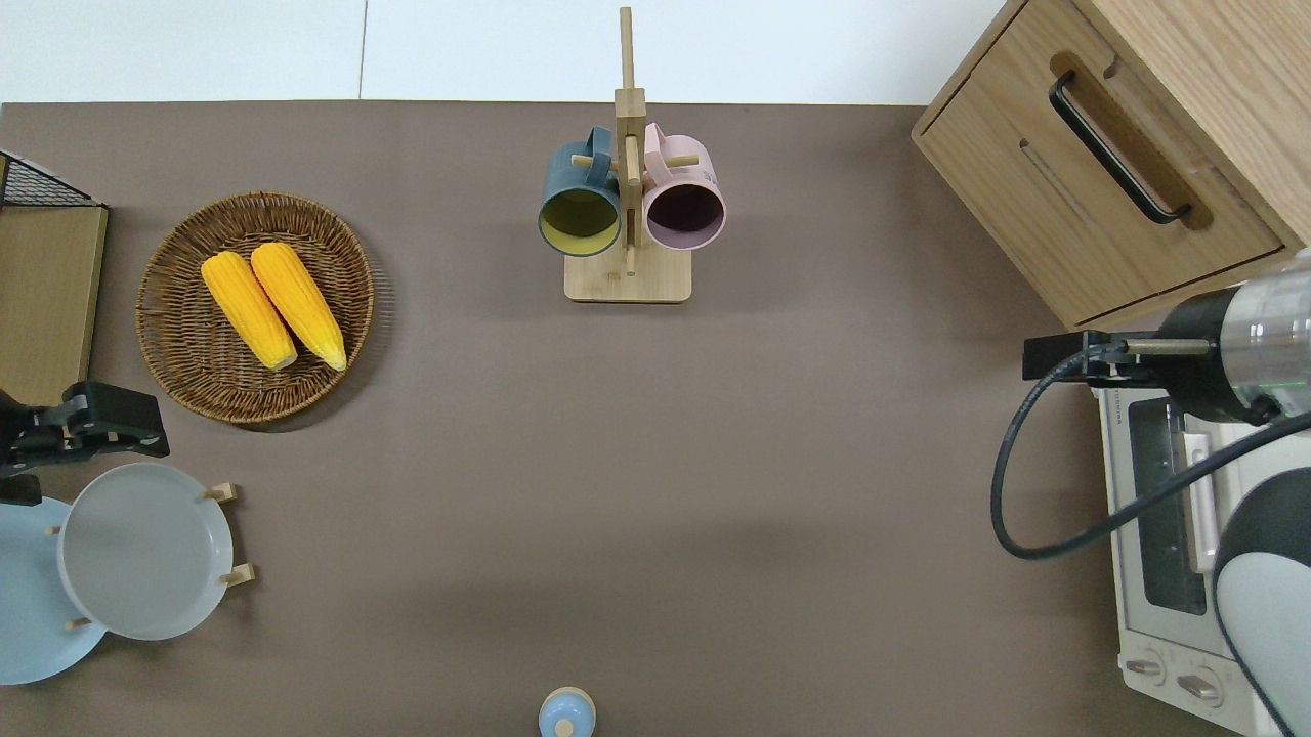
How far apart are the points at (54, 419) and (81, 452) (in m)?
0.03
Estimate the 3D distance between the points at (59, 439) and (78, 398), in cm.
3.4
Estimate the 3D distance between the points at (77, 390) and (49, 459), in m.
0.05
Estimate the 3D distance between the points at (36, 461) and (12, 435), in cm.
3.4
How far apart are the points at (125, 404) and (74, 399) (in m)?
0.03
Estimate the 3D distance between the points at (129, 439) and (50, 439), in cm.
4.7
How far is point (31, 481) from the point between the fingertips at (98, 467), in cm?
4.4
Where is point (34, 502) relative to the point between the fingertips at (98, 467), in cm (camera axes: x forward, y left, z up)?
-1.3, 3.6, -2.3
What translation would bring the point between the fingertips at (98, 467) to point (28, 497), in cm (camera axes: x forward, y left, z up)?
-1.7, 3.6, -1.9
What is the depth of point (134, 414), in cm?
47.5
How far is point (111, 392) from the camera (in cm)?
44.8
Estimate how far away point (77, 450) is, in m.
0.45
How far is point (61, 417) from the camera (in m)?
0.43
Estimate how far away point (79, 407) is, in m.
0.43
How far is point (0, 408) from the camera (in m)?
0.40
